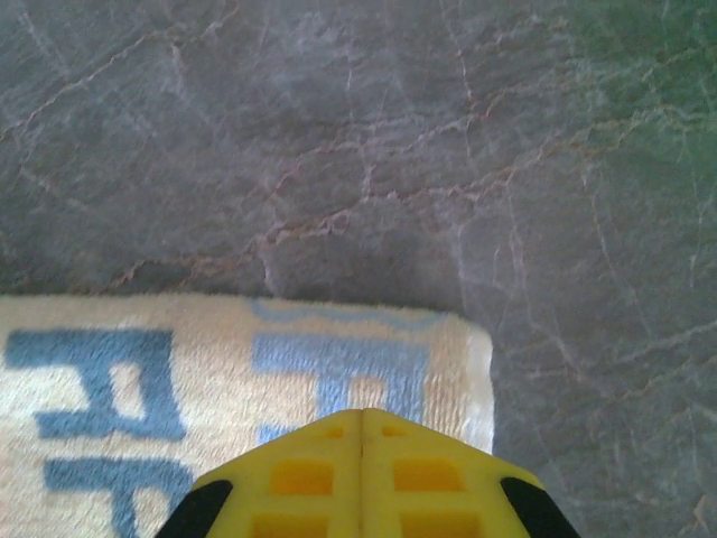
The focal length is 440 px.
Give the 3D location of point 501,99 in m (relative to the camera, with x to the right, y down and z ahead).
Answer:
(0.038, -0.046, 0.120)

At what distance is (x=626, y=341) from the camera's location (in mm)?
124

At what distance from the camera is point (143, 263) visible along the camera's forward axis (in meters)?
0.124

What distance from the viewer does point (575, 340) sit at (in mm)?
124

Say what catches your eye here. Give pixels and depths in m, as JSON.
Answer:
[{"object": "towel", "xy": [169, 346], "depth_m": 0.108}]

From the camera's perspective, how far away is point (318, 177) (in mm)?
122

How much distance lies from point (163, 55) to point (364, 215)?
7.1 centimetres

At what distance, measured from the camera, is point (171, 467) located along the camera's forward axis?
0.118 m

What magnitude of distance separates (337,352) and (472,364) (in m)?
0.033

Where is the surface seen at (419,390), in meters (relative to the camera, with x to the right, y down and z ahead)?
(0.013, 0.029, 0.103)

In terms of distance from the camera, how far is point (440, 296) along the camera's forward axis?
0.406 feet

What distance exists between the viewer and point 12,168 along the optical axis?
123 millimetres

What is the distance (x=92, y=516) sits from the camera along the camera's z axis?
0.122 meters

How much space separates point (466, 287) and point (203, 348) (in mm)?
72

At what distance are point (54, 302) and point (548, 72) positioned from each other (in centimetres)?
14.8
